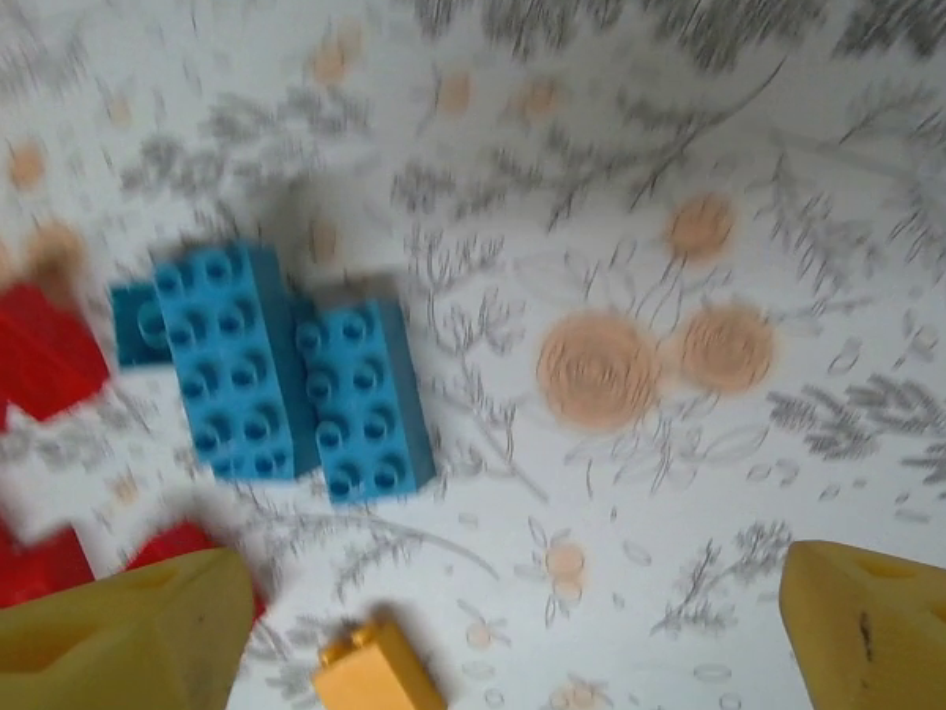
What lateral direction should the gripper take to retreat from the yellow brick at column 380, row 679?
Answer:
right
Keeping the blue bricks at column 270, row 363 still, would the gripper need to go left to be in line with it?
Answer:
yep
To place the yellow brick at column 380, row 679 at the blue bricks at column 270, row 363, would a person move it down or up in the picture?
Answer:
up
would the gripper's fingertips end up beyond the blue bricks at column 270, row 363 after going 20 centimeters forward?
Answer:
yep
